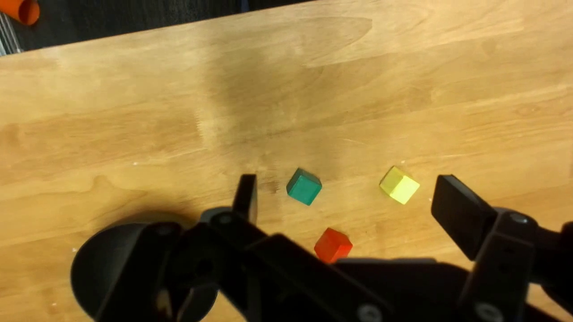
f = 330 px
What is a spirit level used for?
A spirit level is used to check whether a surface is perfectly horizontal or vertical.

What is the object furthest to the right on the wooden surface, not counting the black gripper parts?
It is a small yellow block.

Between the point at <418, 115> and the point at <18, 21>, which is at greater depth? Format: JSON
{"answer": "point at <18, 21>"}

which of the bowl at <100, 268> and the point at <374, 293> does the camera see from farther away
Format: JSON
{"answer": "bowl at <100, 268>"}

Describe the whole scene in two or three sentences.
A light wooden surface is seen from above, with a few small colored blocks resting on it. Black gripper parts reach in from the bottom and right, and a dark round container sits at the lower left. A strip of dark background with an orange object shows along the top left.

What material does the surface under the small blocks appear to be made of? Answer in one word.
Wood

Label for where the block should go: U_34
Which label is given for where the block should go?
U_34

In this image, is the point at <190, 159> over 60 cm away from the camera? Format: JSON
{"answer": false}

